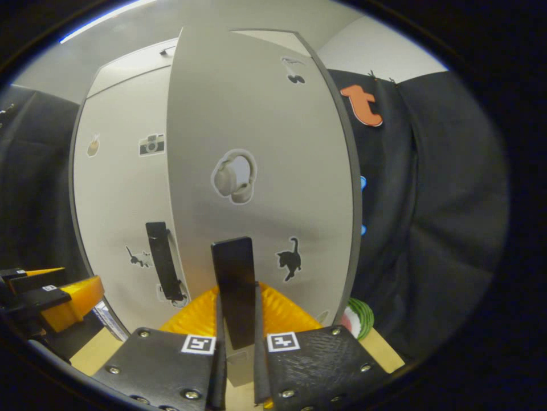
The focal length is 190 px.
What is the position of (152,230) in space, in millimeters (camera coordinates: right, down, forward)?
(-153, 36, 195)

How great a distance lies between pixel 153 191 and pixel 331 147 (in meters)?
0.258

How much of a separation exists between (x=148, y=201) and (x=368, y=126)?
2.867 ft

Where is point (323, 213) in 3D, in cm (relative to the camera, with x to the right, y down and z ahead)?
(6.5, 1.2, 22.8)

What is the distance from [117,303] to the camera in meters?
0.216

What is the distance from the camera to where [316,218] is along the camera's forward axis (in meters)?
0.223

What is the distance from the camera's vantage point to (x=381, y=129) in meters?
0.673

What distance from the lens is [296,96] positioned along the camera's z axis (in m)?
0.203

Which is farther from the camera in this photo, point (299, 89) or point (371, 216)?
point (371, 216)

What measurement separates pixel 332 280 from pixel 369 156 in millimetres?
674

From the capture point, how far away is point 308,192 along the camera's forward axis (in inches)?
8.45

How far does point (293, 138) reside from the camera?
0.661 feet

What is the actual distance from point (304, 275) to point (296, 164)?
0.521ft

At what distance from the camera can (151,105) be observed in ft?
0.665

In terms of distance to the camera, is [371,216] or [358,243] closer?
[358,243]

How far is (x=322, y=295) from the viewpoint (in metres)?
0.249

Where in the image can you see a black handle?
(234, 288)
